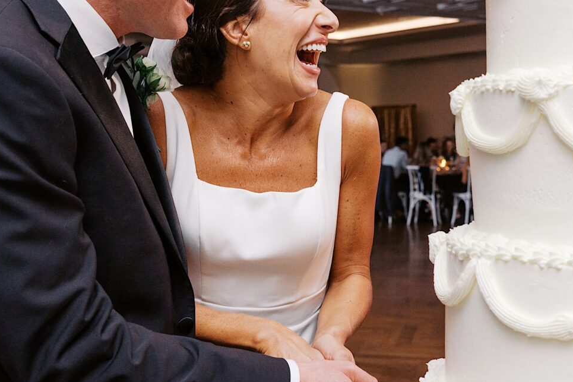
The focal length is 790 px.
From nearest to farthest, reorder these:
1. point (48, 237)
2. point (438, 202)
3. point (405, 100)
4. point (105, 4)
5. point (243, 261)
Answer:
point (48, 237), point (105, 4), point (243, 261), point (438, 202), point (405, 100)

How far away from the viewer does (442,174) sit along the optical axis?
43.7 feet

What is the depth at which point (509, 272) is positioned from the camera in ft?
4.26

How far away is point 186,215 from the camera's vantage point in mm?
1793

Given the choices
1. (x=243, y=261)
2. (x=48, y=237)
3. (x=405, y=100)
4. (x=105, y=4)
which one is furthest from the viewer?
(x=405, y=100)

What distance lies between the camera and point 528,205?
1296mm

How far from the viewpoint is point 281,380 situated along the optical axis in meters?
1.23

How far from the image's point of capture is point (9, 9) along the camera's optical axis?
113cm

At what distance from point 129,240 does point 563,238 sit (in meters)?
0.68

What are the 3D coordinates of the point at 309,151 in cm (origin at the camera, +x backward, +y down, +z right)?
(-193, -10, 6)

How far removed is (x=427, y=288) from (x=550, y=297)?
20.5ft

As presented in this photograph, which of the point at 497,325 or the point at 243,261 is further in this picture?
the point at 243,261

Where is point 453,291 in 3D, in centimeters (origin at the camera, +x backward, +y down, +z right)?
(-140, 18, 30)

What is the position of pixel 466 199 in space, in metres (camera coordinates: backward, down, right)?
(-12.35, 0.13, 2.84)

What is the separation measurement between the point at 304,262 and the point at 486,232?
584 mm

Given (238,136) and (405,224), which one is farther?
(405,224)

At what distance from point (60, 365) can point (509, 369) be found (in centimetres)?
72

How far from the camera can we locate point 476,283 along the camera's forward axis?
1359mm

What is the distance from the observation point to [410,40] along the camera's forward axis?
59.5ft

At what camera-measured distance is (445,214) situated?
45.9ft

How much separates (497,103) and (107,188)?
2.16 ft

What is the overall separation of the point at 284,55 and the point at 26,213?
87 cm

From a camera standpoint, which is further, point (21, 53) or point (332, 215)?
point (332, 215)
